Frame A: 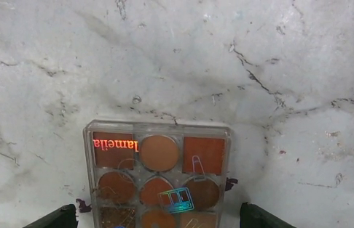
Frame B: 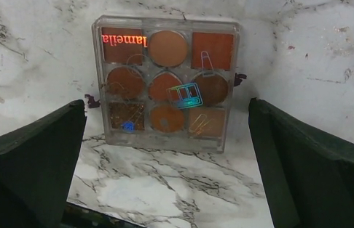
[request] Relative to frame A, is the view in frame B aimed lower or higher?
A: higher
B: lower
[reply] B
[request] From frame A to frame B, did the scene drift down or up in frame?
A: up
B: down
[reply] A
